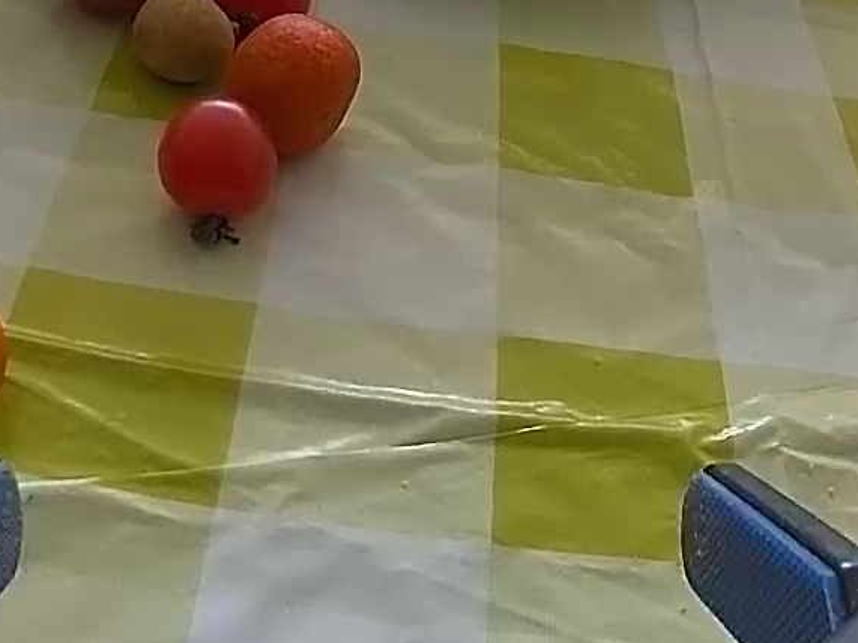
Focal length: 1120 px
**Is the red tomato at pixel x=218, y=156 narrow enough to grasp if the fingers open to 5.8cm?**
Yes.

**Does the red tomato at pixel x=218, y=156 need moving right or left to be centred horizontally in the frame?**
Right.

